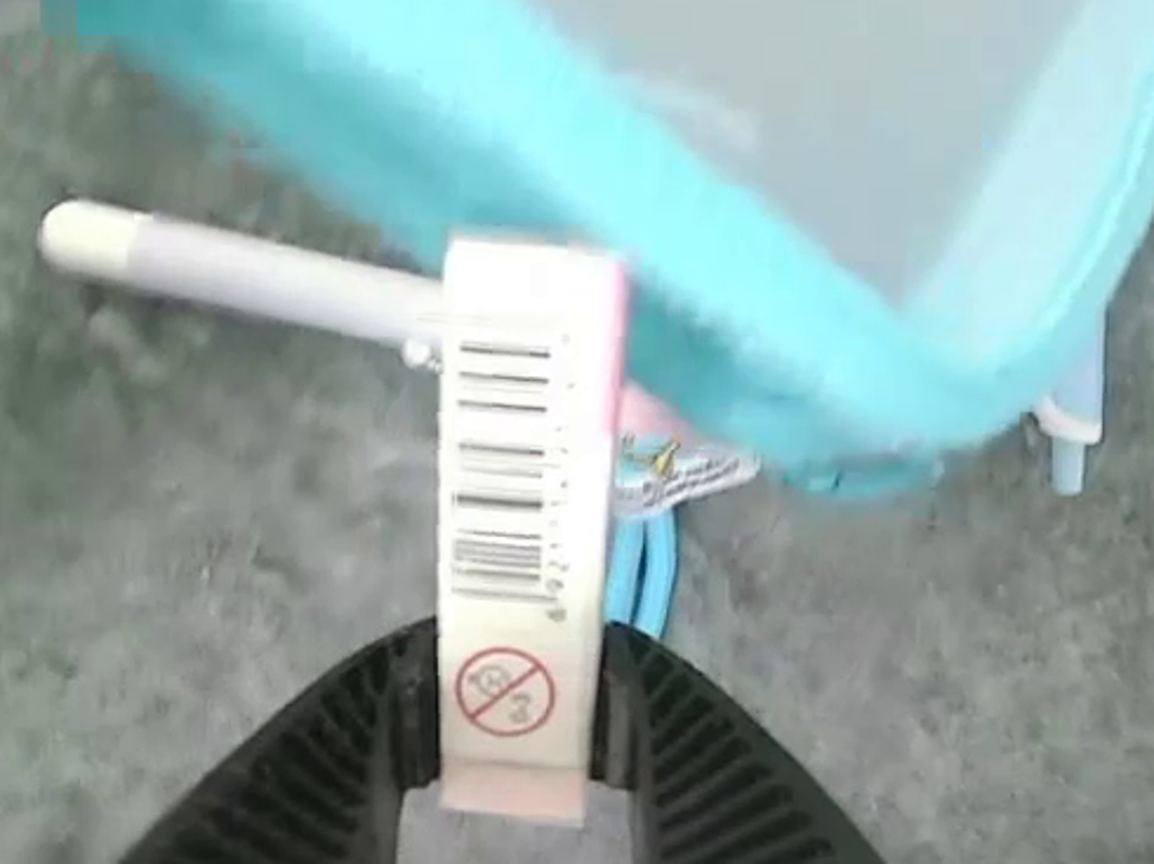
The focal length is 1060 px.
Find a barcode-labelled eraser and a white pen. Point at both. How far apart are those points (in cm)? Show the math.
Barcode-labelled eraser: pixel (512, 509), depth ~ 10.4 cm
White pen: pixel (236, 274), depth ~ 18.2 cm
Gap across the image ~ 6.5 cm
Depth gap = 18.2 - 10.4 = 7.8 cm
Straight-line distance = sqrt(gap across the image**2 + depth gap**2) = sqrt(6.5**2 + 7.8**2) = 10.2 cm
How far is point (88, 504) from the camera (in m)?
0.204
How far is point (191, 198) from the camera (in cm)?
18.5
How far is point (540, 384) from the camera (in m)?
0.097
